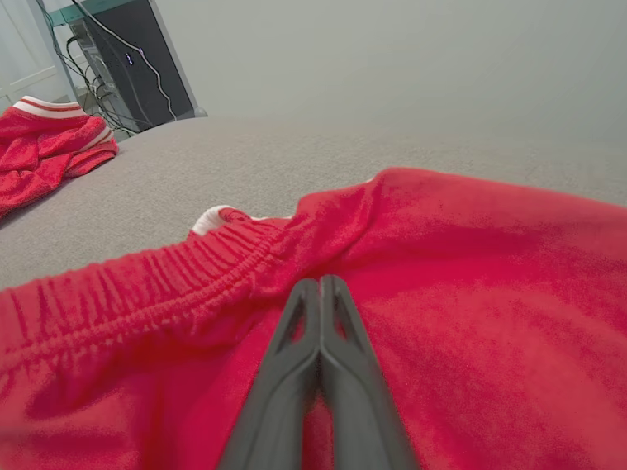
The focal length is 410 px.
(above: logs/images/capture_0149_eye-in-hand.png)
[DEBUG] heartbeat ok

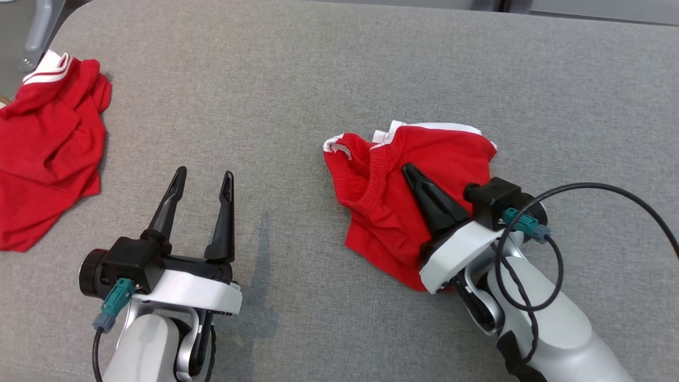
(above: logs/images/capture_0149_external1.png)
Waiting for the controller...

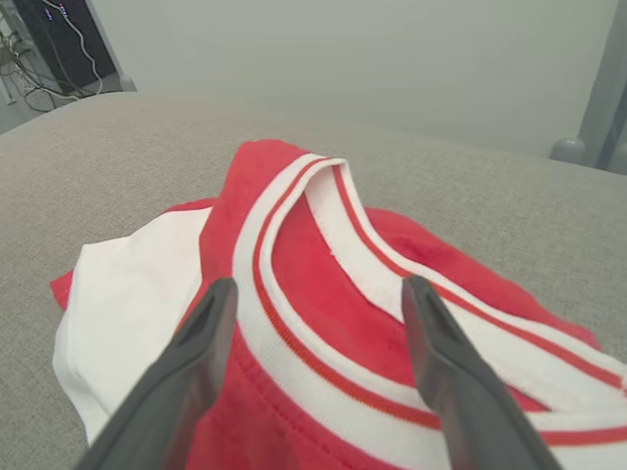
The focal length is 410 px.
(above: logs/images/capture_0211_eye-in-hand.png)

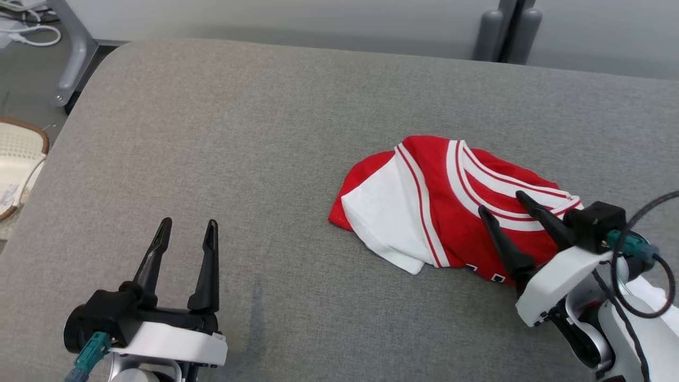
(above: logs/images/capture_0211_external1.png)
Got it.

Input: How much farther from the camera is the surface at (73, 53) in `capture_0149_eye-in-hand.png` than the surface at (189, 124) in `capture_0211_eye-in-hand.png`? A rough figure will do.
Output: 47 inches.
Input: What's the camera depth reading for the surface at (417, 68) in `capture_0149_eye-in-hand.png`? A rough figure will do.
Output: About 23 inches.
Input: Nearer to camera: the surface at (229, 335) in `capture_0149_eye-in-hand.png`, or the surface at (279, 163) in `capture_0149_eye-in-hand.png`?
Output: The surface at (229, 335) in `capture_0149_eye-in-hand.png`.
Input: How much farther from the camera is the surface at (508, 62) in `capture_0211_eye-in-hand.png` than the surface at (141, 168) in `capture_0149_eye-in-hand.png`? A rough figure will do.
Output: 6 inches.
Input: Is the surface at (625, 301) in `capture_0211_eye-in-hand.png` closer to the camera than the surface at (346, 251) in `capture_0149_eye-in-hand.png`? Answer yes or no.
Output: No.
